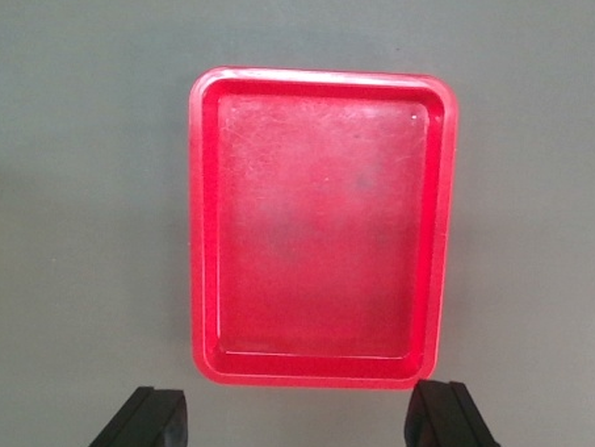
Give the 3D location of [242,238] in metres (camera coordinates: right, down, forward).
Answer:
(-0.059, 0.016, 0.555)

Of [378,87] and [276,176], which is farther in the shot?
[276,176]

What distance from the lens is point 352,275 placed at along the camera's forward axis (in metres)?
0.56

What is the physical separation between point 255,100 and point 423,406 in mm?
406

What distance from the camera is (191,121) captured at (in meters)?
0.51

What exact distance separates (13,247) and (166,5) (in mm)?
308

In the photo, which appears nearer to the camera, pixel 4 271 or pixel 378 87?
pixel 378 87

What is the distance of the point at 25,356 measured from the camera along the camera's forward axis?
0.60m

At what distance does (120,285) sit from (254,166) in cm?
20.2

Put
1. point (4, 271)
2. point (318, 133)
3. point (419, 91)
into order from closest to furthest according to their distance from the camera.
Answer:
point (419, 91) → point (318, 133) → point (4, 271)

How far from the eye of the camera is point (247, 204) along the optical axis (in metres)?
0.55

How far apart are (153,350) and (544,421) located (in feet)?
1.52

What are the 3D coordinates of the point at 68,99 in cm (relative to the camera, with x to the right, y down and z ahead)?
(-23.6, -12.8, 54.3)

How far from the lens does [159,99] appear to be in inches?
21.15

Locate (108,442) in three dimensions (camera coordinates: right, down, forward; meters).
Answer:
(-0.061, 0.070, 0.166)

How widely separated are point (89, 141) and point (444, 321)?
43.0cm

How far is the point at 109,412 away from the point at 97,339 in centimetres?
9.0

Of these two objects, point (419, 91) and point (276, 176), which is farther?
point (276, 176)

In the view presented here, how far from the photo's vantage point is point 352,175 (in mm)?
536

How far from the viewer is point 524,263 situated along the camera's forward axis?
1.781 feet

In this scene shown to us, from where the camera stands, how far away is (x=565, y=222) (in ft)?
1.75

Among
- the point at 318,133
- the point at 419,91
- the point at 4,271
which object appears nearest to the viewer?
the point at 419,91

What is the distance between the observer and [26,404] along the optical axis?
608mm
